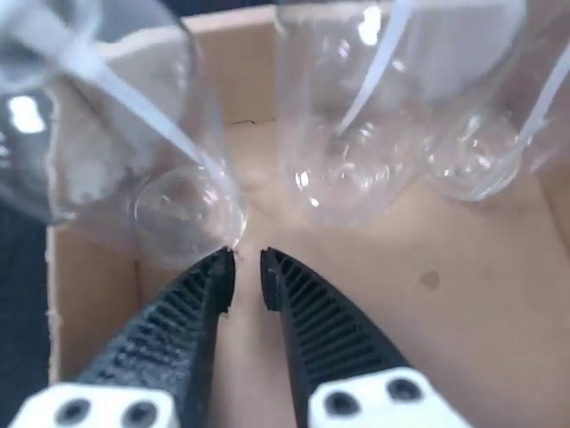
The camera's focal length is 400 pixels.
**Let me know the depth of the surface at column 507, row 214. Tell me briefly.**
Maybe 14.9 centimeters.

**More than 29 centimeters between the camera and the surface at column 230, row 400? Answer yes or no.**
No

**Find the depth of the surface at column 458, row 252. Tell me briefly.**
It's roughly 14.6 centimeters from the lens.

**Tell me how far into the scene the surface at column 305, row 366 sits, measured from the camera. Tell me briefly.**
The surface at column 305, row 366 sits about 9.1 centimeters away.

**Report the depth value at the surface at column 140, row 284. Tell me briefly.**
I'd estimate 14.7 centimeters.

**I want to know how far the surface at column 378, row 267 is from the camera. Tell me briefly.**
About 14.5 centimeters from the camera.

